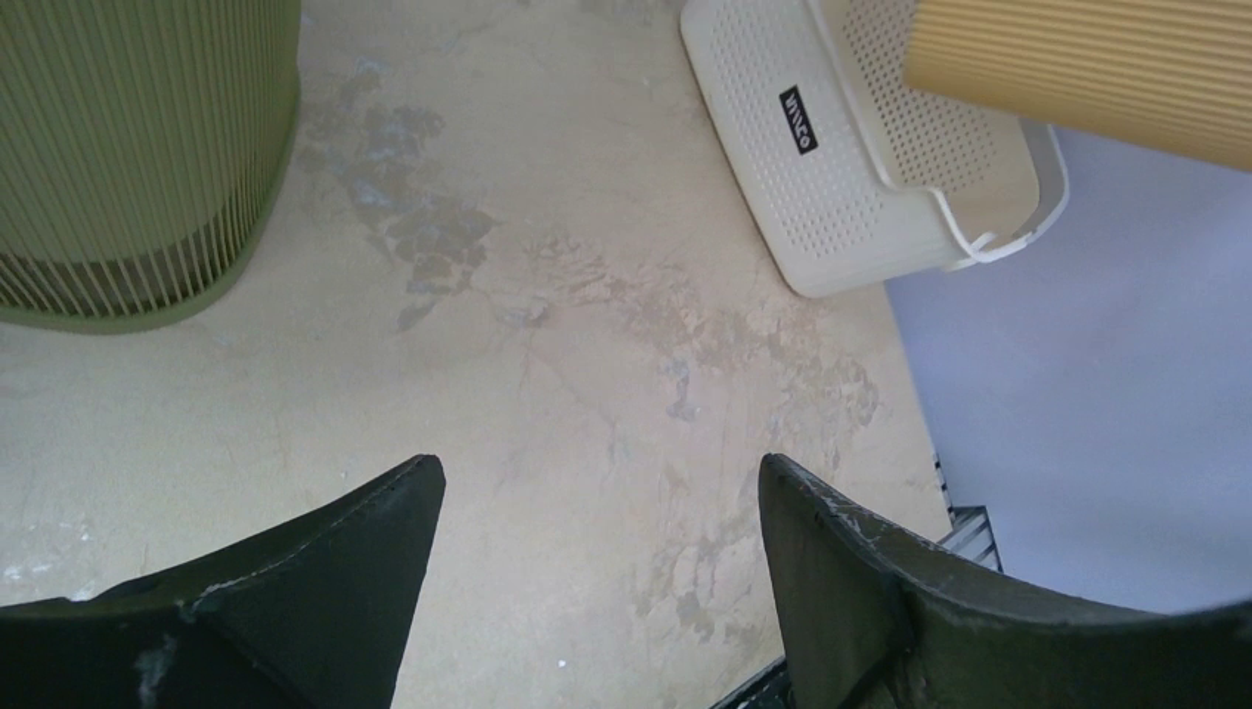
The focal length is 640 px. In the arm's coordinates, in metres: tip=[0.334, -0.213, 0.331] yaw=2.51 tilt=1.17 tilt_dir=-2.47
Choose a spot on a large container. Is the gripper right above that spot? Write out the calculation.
Large container: pixel (149, 87)
Where the gripper would land: (348, 499)
Error right in the picture ≈ -0.110 m
Error up in the picture ≈ 0.115 m
Picture right, in the arm's axes = (cos(yaw), sin(yaw)) = (cos(2.51), sin(2.51)) = (-0.807, 0.590)
Picture up, in the arm's axes = (-sin(yaw), cos(yaw)) = (-0.590, -0.807)
Move = error right × picture right + error up × picture up = -0.110 × (-0.807, 0.590) + 0.115 × (-0.590, -0.807) = (0.021, -0.158) m
New position = tip + move = (0.334, -0.213) + (0.021, -0.158) = (0.355, -0.371) m
Length of the move = √(0.021² + (-0.158)²) = 0.159 m
Lined up (within 0.02 m)? 0.159 ≥ 0.02, so no
